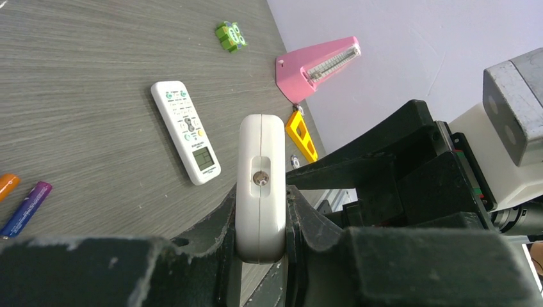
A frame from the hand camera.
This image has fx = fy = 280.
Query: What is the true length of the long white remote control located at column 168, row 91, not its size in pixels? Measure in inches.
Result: 5.1 inches
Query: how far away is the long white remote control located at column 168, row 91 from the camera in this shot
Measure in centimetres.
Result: 33.1 centimetres
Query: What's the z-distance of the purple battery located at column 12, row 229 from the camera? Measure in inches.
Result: 7.3 inches
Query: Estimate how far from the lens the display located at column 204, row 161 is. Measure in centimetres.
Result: 34.8 centimetres
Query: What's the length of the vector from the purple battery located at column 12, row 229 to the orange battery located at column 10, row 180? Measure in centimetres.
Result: 3.4 centimetres
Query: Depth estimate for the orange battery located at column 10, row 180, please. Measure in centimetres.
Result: 19.1 centimetres
